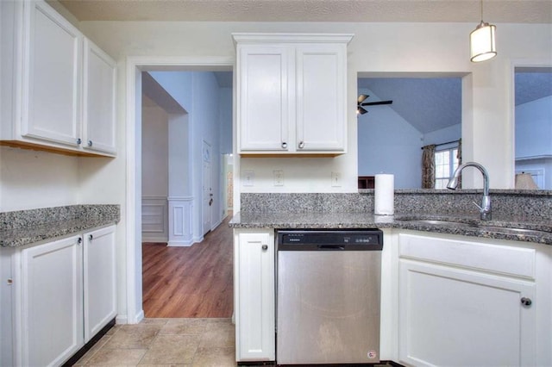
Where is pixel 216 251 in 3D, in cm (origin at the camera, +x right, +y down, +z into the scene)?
(-97, 112, 403)

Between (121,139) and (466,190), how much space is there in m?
2.77

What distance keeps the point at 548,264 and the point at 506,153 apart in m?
1.27

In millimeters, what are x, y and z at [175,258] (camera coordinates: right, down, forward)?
(-1493, 1109, 3662)

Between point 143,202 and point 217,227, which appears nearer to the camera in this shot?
point 143,202

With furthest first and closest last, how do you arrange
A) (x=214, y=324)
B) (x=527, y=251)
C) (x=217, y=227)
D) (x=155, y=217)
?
1. (x=217, y=227)
2. (x=155, y=217)
3. (x=214, y=324)
4. (x=527, y=251)

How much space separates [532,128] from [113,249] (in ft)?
18.4

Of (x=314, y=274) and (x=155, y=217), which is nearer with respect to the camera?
(x=314, y=274)

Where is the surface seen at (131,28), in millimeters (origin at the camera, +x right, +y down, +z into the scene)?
(-1170, -1253, 1995)

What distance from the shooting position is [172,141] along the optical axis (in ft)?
14.5

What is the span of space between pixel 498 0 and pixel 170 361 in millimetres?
3345

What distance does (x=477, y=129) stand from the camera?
2.01 meters

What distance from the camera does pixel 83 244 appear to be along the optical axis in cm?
155

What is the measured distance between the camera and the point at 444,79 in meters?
4.59

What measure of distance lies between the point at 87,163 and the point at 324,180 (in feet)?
6.30

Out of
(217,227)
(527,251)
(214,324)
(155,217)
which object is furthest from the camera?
(217,227)

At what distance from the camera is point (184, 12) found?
6.17 feet

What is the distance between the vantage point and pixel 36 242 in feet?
4.07

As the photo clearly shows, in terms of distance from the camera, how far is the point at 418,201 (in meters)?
1.97

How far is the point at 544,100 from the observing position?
11.8 ft

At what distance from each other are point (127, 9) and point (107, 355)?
2.45 m

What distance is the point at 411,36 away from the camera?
2021mm

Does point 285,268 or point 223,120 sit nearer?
point 285,268
